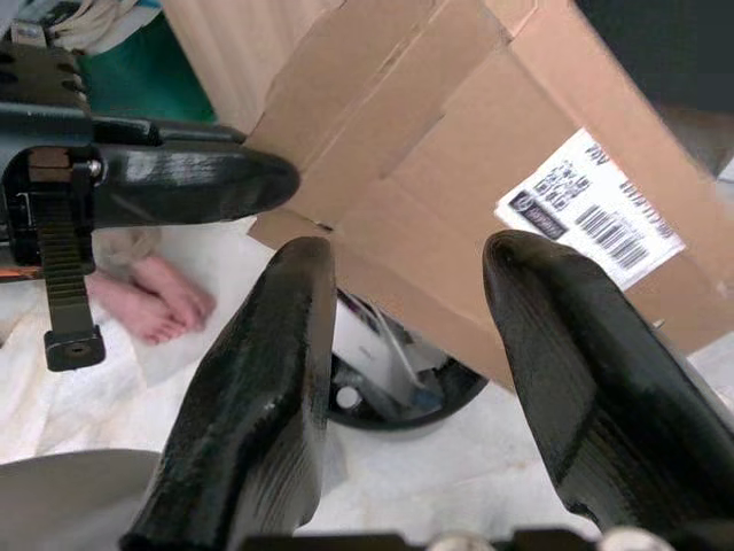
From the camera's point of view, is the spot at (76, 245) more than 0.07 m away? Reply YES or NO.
YES.
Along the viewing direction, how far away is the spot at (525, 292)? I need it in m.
0.075
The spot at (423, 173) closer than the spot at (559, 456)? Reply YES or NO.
NO.
